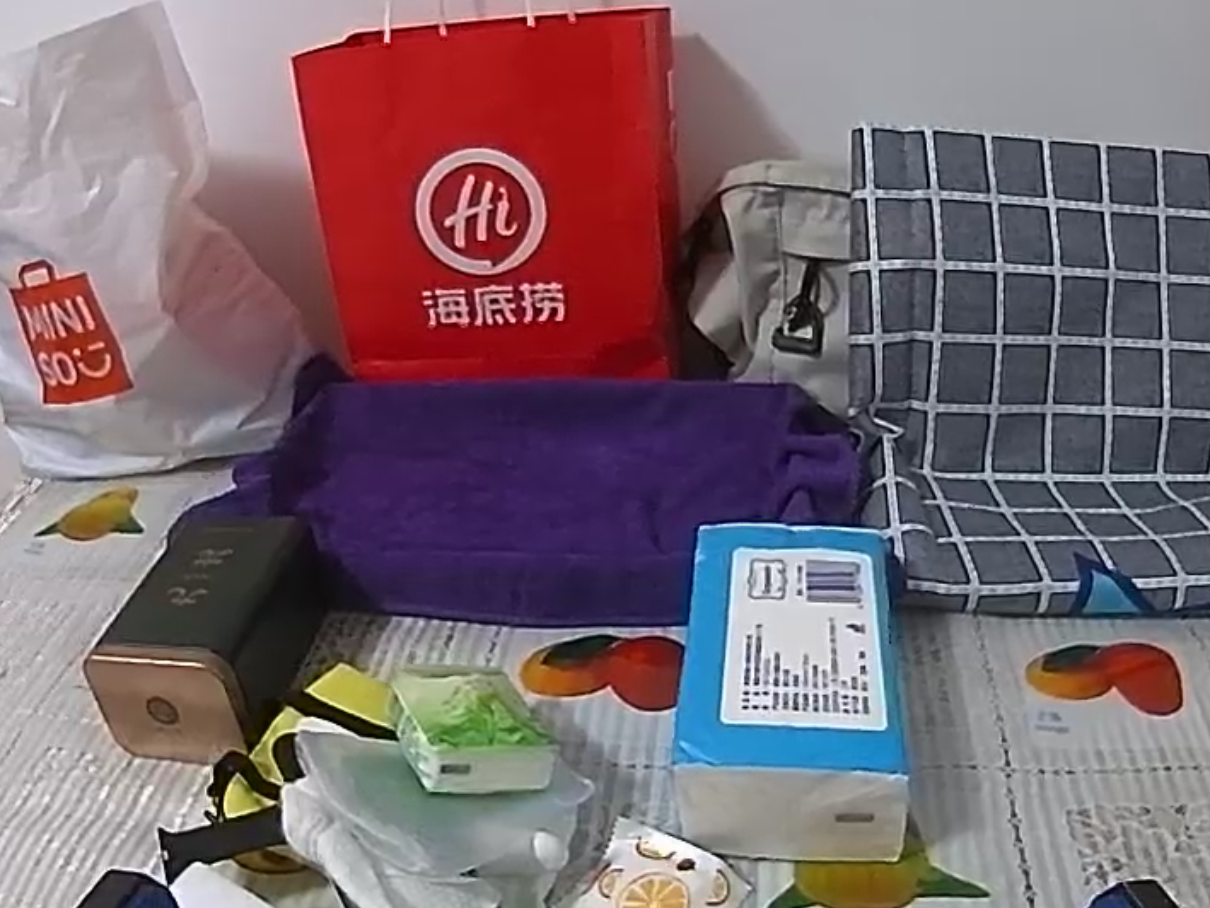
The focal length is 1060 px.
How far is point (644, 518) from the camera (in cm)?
60.9
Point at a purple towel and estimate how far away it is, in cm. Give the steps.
Location: (463, 502)
Edges: (231, 490), (856, 510)
Size in pixels = √((856 - 231)² + (510 - 490)²) = 625 px
True size ≈ 36.3 cm
Depth = focal length × true size / size in pixels = 1060 × 36.3 / 625 = 61.6 cm
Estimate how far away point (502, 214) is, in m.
0.64
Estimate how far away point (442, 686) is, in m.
0.44
